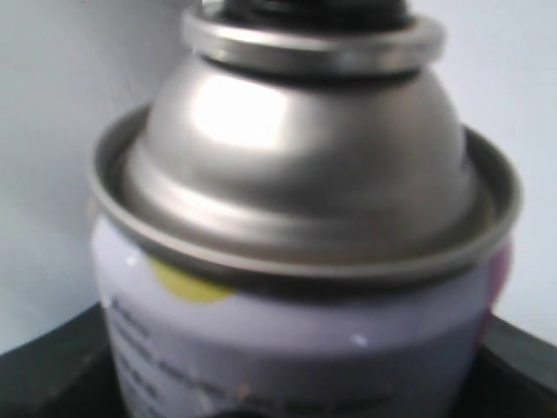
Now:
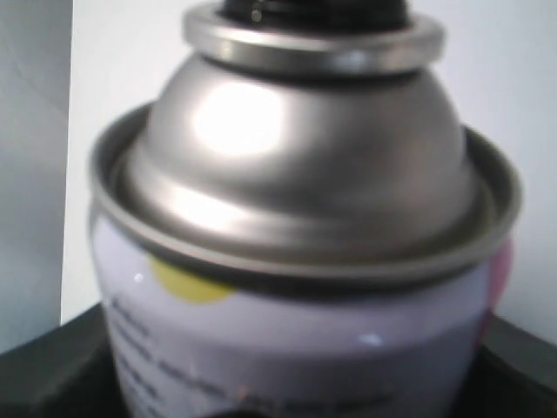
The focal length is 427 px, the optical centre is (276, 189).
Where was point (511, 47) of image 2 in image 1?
out of view
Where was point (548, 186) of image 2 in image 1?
out of view
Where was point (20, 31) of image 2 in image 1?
[137, 53]
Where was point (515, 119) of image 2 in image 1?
out of view
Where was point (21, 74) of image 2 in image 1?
[132, 91]
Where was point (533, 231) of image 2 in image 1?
out of view
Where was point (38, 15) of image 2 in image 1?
[154, 40]
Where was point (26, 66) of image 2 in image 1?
[137, 84]
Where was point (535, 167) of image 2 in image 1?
out of view
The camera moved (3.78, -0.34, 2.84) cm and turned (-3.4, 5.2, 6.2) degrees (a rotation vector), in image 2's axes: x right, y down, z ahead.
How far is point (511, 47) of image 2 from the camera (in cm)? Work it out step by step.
Match in image 1: out of view, so can't triangulate
Depth by eye ≈ 12.1 cm
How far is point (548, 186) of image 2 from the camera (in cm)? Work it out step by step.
Match in image 1: out of view, so can't triangulate
Depth by eye ≈ 11.6 cm
